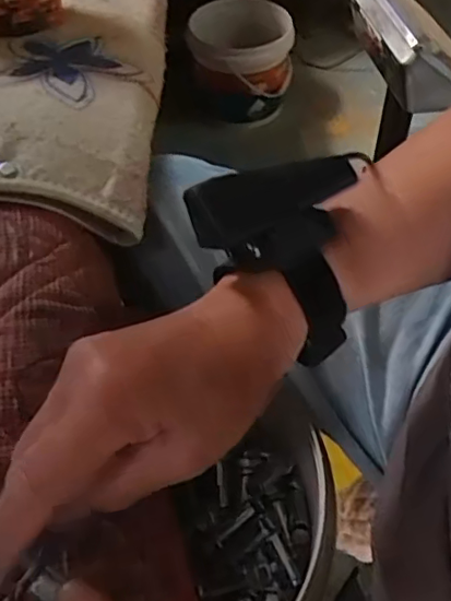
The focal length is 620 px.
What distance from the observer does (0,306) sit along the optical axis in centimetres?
34.6

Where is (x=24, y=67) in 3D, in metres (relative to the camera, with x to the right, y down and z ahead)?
(-0.163, -0.189, 0.485)

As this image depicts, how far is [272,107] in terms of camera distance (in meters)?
1.237

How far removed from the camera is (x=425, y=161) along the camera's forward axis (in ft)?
0.974

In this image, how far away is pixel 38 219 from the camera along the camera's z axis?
1.284 ft

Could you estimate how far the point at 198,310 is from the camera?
27.0 cm

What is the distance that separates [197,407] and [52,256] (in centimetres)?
18.5

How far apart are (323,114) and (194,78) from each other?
0.304 metres

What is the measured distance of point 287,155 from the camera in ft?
4.123

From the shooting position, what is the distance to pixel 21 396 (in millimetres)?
312

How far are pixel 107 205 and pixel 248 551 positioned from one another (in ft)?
0.873

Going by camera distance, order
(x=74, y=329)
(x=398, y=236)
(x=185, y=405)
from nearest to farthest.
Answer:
1. (x=185, y=405)
2. (x=398, y=236)
3. (x=74, y=329)

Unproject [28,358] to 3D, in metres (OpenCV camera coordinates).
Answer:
(-0.102, 0.030, 0.326)

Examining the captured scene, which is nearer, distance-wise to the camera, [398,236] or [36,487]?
[36,487]

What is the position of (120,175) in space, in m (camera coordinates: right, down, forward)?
(-0.073, -0.087, 0.422)

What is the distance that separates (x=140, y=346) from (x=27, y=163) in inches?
8.46

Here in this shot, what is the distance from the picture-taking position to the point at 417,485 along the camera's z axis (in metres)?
0.313

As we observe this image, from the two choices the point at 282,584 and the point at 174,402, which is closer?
the point at 174,402

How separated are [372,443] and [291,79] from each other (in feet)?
3.220

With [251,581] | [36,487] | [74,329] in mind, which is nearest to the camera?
[36,487]

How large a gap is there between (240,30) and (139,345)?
3.671ft

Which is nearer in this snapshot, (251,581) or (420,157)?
(420,157)

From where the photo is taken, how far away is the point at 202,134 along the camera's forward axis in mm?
1192
